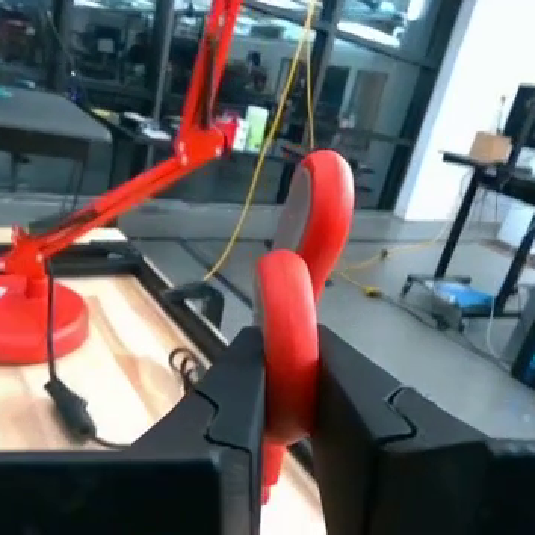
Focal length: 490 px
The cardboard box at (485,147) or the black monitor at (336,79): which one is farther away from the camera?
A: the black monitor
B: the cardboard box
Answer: A: the black monitor
